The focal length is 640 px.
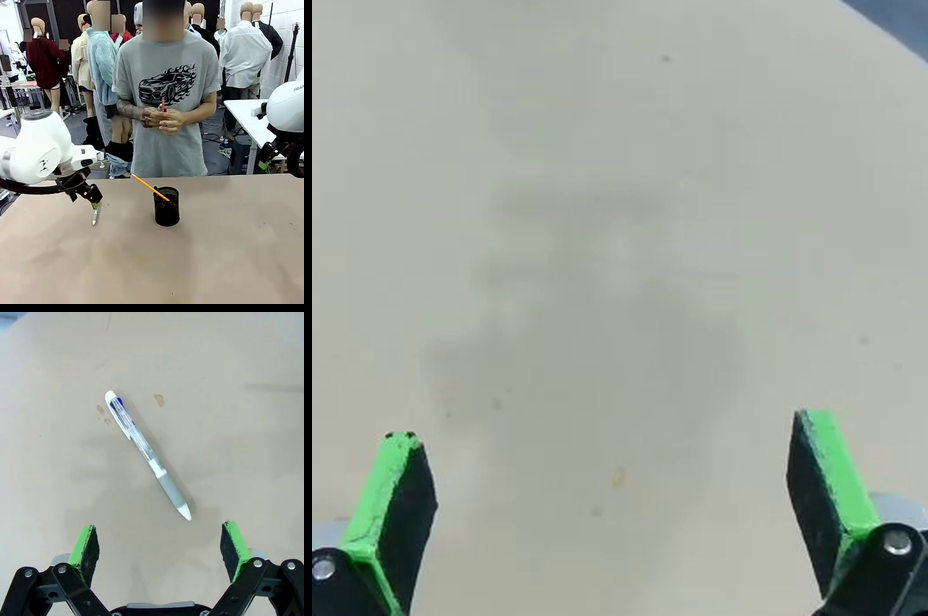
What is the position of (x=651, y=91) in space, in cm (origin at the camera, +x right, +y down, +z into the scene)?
(1.8, -11.7, 33.2)

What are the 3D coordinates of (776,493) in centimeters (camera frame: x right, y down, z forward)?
(9.3, 11.1, 36.0)

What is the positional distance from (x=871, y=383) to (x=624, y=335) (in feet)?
0.510

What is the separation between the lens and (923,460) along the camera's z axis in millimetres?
377

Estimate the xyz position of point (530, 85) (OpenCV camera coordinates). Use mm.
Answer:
(-47, -118, 322)

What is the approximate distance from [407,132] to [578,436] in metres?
0.186

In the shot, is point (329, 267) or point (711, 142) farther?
point (711, 142)

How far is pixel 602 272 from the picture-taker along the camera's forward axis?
13.19 inches

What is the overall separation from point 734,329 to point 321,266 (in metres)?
0.226

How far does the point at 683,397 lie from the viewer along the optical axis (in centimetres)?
34.7

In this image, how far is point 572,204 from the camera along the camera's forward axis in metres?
0.330

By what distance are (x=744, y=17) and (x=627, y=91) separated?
0.086 metres

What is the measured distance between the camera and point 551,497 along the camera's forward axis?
13.34 inches

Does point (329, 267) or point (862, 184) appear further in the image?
point (862, 184)

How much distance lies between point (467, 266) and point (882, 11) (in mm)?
1375

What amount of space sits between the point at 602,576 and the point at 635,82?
278 mm

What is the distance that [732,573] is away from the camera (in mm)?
360

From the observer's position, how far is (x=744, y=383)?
352 millimetres

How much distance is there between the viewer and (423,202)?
0.317 metres

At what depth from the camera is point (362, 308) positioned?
0.316 metres
